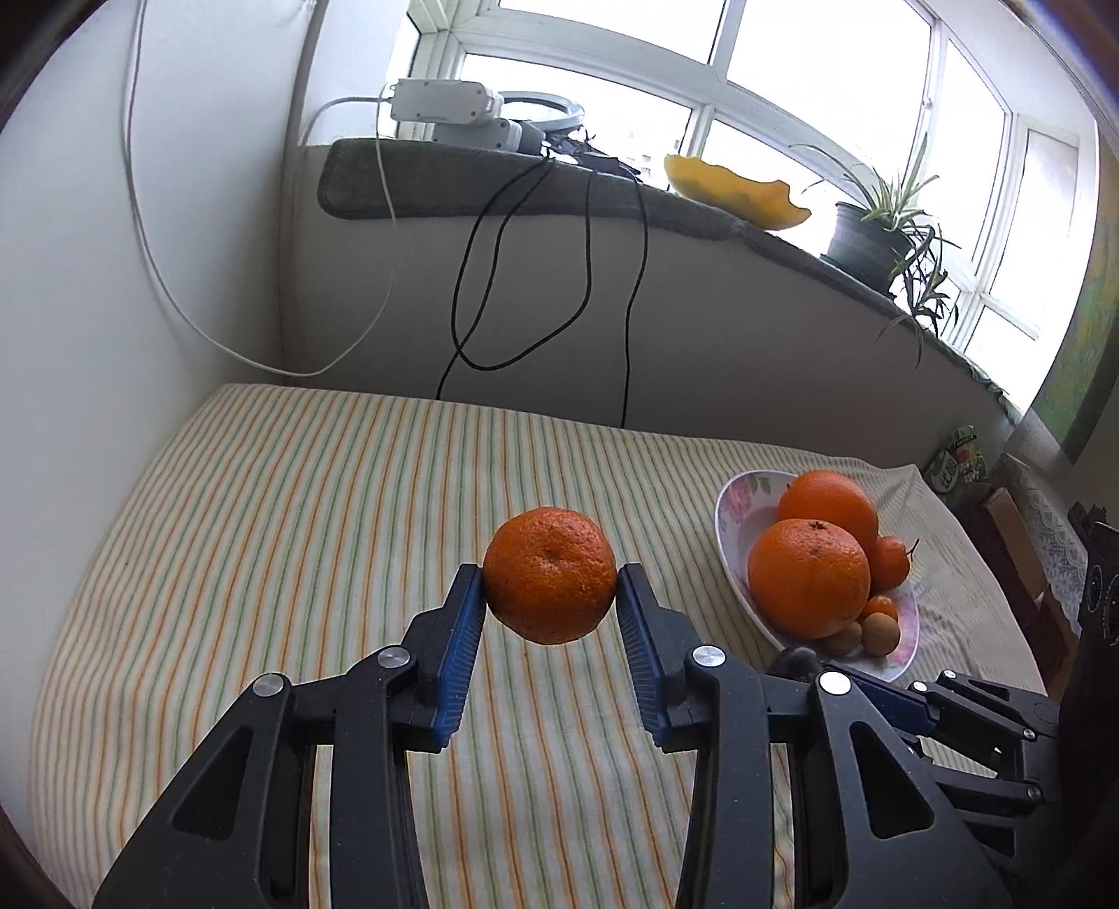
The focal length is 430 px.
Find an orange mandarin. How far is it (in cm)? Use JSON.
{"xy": [550, 573], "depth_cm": 10.5}
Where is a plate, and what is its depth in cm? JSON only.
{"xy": [735, 510], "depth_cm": 25.6}
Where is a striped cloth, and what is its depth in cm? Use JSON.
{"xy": [315, 525], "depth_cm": 20.5}
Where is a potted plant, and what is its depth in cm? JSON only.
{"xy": [873, 231], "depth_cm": 41.7}
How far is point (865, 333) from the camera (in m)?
0.468
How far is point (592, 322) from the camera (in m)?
0.425
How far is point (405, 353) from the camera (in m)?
0.411
